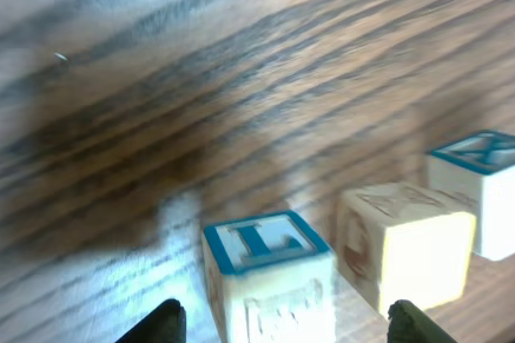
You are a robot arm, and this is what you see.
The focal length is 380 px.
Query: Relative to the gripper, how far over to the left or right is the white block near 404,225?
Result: Approximately 0.035 m to the right.
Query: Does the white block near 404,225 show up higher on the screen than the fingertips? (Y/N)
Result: Y.
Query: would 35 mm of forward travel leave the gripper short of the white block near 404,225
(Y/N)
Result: N
